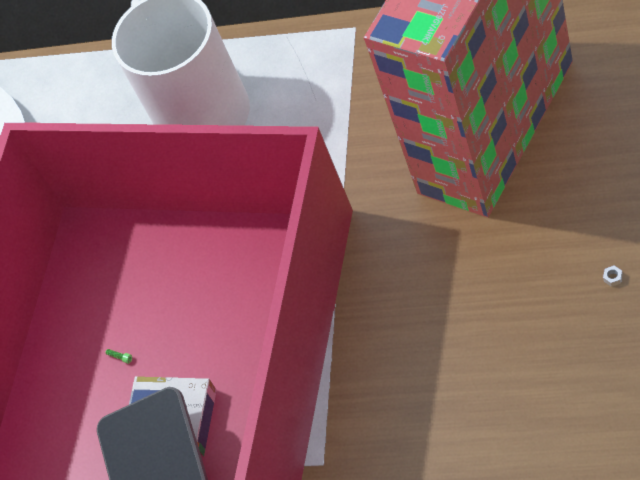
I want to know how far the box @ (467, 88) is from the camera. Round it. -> 1.1 m
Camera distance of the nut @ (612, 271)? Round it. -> 1.2 m
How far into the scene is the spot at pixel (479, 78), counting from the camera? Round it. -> 1.1 m
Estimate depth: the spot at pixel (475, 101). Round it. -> 1.1 m
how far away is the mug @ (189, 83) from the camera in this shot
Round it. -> 1.3 m
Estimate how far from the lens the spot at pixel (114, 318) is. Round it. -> 1.3 m
